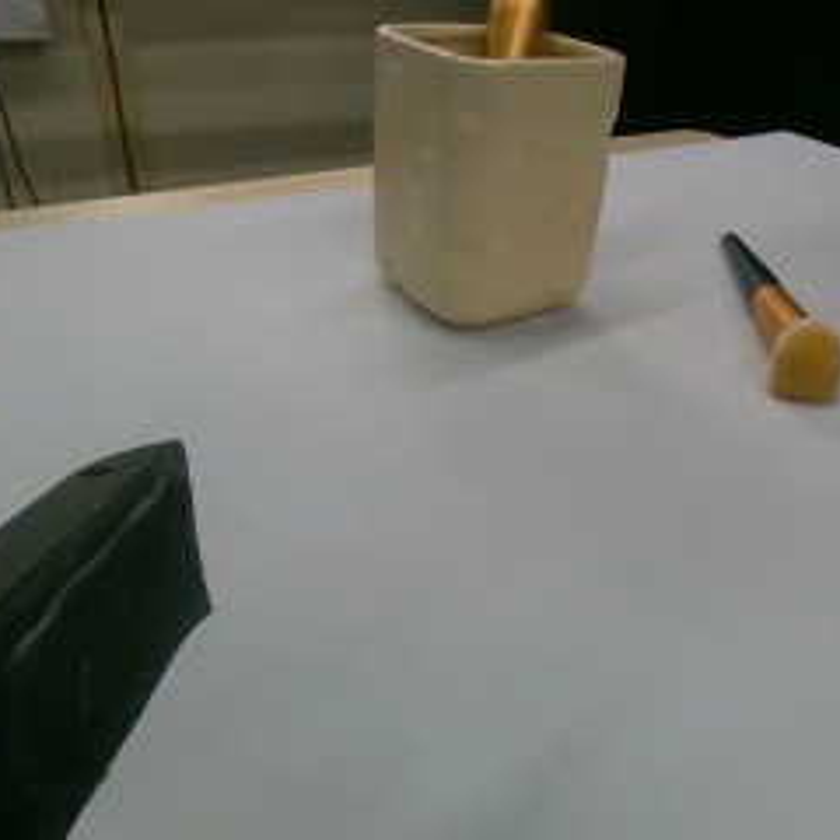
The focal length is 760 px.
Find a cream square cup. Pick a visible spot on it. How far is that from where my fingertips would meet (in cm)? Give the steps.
Where the fingertips would meet: pixel (538, 470), depth ≈ 11.4 cm
Cream square cup: pixel (491, 124), depth ≈ 27.3 cm
Ahead = object depth − fingertip depth = 27.3 − 11.4 = 15.9 cm
Right of the fingertips ≈ -0.3 cm
Down from the fingertips ≈ -11.4 cm
Straight-line distance = √(ahead² + right² + down²) = √(15.9² + (-0.3)² + (-11.4)²) = 19.6 cm
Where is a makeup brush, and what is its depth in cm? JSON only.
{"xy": [803, 341], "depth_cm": 29.7}
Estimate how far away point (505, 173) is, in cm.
28.6
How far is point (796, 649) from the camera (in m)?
0.20
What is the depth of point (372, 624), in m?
0.20
